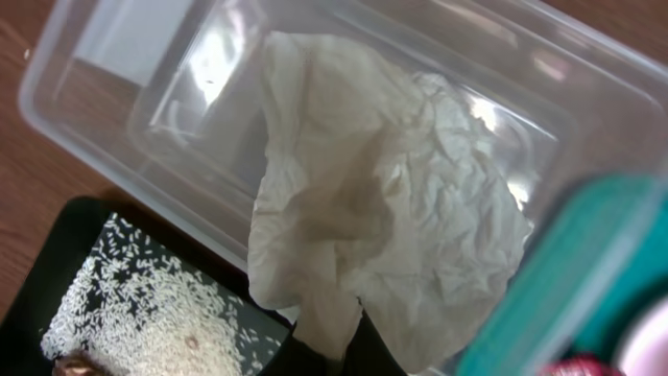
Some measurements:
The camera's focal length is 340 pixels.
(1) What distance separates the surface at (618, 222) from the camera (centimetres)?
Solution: about 24.6 cm
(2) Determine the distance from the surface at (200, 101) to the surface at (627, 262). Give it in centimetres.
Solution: about 35.5 cm
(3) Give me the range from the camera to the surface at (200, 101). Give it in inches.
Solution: about 11.3 in
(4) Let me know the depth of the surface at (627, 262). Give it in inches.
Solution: about 9.7 in
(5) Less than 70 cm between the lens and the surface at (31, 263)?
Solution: yes
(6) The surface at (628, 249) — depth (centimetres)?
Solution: about 24.5 cm
